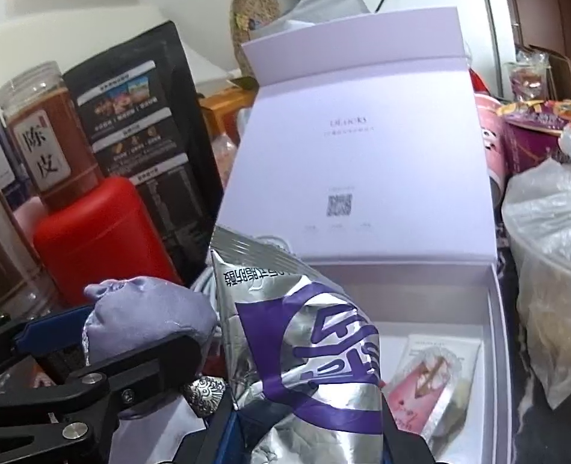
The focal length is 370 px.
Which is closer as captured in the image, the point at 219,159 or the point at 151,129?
the point at 151,129

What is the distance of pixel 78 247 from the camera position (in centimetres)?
25.0

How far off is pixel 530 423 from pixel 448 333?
0.091 metres

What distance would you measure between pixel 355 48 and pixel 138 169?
0.247 metres

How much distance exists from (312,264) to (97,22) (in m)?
0.524

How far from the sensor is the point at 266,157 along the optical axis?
0.339 m

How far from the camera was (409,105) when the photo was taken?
30.2 cm

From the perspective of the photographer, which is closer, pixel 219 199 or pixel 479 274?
pixel 479 274

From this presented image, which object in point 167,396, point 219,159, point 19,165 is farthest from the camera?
point 219,159

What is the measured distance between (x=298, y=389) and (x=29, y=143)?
276mm

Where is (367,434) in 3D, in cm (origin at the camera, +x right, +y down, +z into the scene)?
(2.0, 4.9, 7.9)

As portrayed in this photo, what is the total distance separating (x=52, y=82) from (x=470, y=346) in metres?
0.370

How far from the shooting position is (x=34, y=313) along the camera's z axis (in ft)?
0.791

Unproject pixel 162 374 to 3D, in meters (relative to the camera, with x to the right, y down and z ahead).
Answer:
(-0.045, 0.049, 0.120)

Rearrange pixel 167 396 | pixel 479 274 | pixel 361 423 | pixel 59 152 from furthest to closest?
1. pixel 59 152
2. pixel 479 274
3. pixel 167 396
4. pixel 361 423

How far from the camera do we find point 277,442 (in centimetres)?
8.1

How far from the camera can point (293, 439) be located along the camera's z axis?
0.262 ft

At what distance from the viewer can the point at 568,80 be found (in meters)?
0.673

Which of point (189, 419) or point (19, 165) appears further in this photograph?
point (19, 165)

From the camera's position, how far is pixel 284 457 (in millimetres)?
77

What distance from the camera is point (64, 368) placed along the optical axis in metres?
0.256

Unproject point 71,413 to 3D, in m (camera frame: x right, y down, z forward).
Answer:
(-0.063, 0.048, 0.084)

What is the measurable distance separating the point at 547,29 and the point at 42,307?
3.996m
